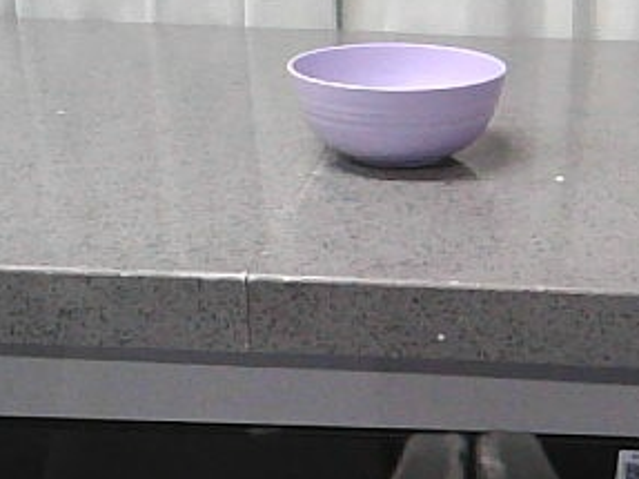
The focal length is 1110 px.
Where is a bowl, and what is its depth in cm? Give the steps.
Position in the image: (395, 105)
Edges: (301, 104), (495, 104)
Size in the image = 495 - 301 = 194 px
Actual size ≈ 11.3 cm
Depth = focal length × actual size / size in the image = 1110 × 11.3 / 194 = 64.7 cm
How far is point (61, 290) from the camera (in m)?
0.514
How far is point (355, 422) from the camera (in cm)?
55.2
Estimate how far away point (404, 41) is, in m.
1.065
